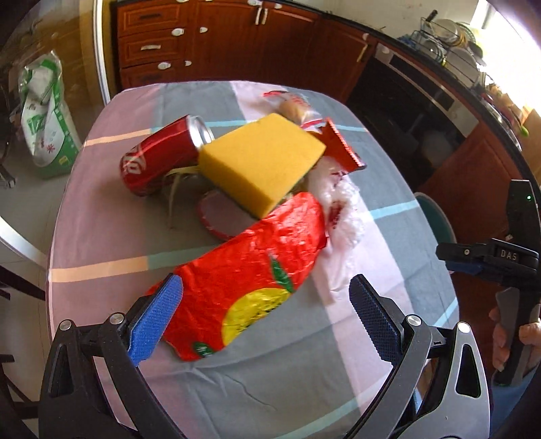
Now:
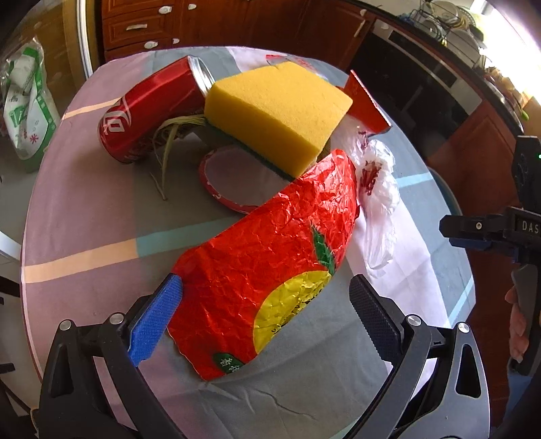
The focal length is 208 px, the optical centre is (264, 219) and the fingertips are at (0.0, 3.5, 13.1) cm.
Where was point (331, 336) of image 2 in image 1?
[295, 342]
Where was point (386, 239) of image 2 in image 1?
[346, 266]
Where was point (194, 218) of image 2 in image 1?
[193, 243]
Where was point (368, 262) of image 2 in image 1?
[330, 284]
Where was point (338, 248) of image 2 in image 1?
[295, 272]
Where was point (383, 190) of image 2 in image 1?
[345, 225]
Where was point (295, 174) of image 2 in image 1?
[260, 216]
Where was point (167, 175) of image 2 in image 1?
[173, 208]
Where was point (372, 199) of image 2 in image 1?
[337, 232]
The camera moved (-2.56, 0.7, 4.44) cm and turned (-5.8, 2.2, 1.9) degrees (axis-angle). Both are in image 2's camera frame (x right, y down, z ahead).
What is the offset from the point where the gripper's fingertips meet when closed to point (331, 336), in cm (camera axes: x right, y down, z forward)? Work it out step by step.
Same point in image 1: (295, 342)
Lens distortion: too large to triangulate
Estimated depth ≈ 13.5 cm
Right of the camera ≈ 5.1 cm
Down from the camera ≈ 8.9 cm
Offset = (right, down, depth) - fingertips = (5.1, 8.9, 13.5) - (0.0, 3.5, 13.1) = (5.1, 5.4, 0.4) cm
Would closing now pinch that exact spot? no
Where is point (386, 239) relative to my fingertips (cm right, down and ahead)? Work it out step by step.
Same point in image 1: (346, 266)
Lens distortion: too large to triangulate
Estimated depth ≈ 15.5 cm
Right of the camera ≈ 10.4 cm
Down from the camera ≈ 1.7 cm
Offset = (right, down, depth) - fingertips = (10.4, 1.7, 15.5) - (0.0, 3.5, 13.1) = (10.4, -1.8, 2.4) cm
Would closing now pinch that exact spot? no
